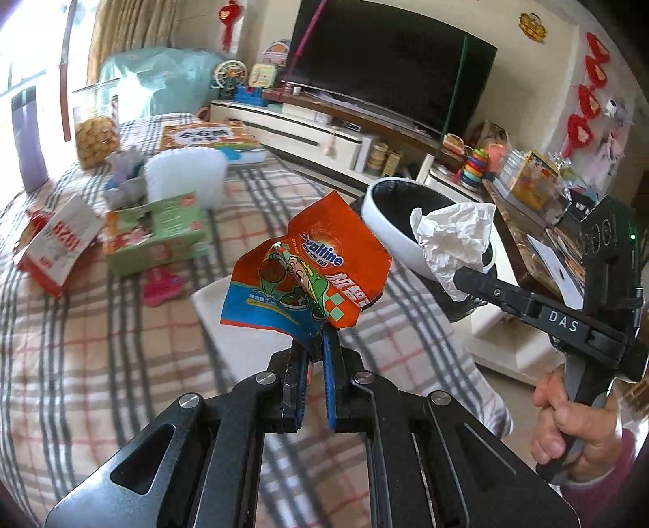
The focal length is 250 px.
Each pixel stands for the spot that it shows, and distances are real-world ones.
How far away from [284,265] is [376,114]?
146.7 cm

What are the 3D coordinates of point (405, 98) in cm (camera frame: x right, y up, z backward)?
(53.4, 95.5, -111.2)

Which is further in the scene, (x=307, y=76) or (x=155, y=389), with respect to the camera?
(x=307, y=76)

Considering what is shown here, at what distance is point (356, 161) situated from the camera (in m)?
1.326

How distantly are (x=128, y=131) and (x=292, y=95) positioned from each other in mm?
1186

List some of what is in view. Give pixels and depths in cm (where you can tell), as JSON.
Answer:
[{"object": "worktop", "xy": [102, 345]}, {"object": "orange wrapper", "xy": [312, 264], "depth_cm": 10.8}]

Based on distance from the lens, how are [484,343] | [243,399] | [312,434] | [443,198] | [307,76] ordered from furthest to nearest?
[307,76] → [484,343] → [443,198] → [312,434] → [243,399]

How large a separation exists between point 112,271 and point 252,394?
18.2 centimetres

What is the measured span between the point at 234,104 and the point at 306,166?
0.702m

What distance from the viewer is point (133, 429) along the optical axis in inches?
3.89

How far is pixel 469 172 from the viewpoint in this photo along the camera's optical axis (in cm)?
105.8

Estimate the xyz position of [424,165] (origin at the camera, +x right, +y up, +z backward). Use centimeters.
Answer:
(62.6, 56.5, -120.3)

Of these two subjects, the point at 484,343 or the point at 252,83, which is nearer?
the point at 484,343

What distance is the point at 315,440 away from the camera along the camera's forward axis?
125 millimetres

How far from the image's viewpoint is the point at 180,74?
119.7 cm

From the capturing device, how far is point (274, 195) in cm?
27.7

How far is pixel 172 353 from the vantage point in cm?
14.1

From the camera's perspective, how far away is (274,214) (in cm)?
25.1
